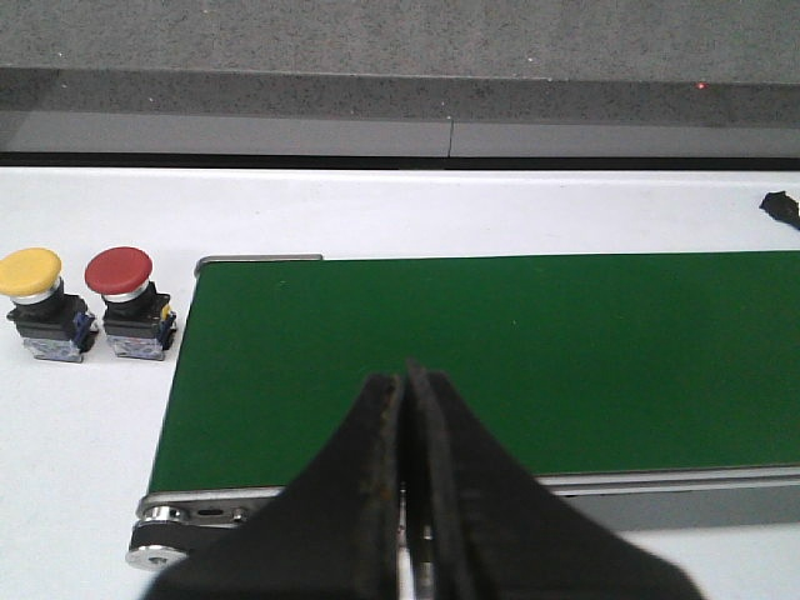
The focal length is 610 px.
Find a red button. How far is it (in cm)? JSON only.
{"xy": [118, 269], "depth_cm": 37.6}
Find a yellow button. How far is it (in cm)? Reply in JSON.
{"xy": [29, 271], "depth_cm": 37.2}
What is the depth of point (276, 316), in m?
0.361
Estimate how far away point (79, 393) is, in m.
0.399
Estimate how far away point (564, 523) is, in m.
0.068
